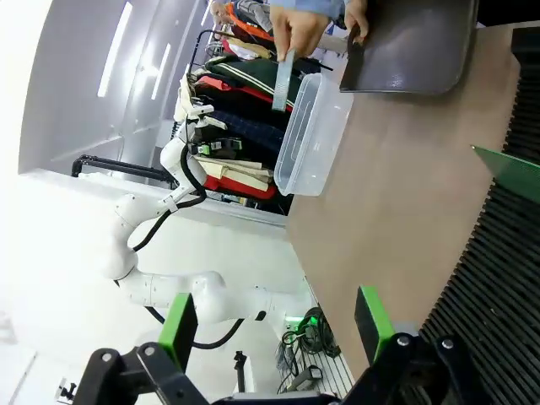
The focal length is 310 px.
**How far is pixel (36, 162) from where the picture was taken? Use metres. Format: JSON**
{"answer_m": 1.912}

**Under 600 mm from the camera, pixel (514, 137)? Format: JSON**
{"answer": true}

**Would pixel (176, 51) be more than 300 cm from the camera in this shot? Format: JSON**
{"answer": true}

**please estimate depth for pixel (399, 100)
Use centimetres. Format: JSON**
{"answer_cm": 51.6}

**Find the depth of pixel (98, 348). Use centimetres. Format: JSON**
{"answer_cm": 224.1}

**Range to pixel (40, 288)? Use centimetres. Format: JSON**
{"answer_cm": 196.7}

